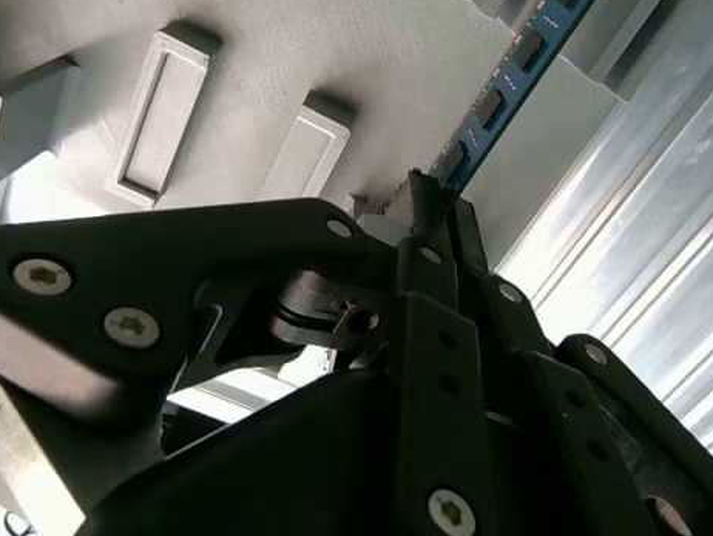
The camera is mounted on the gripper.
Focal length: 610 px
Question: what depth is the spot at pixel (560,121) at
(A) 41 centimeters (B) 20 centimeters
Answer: (B)

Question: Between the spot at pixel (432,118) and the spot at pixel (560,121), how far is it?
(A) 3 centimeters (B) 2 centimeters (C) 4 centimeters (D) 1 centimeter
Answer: (C)

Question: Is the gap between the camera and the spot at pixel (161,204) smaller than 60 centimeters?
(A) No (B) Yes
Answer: (B)

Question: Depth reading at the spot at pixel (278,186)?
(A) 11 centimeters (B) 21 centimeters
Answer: (B)

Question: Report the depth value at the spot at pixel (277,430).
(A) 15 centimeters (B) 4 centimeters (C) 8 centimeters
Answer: (C)

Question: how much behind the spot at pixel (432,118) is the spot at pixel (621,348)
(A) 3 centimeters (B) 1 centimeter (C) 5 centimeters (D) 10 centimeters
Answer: (C)

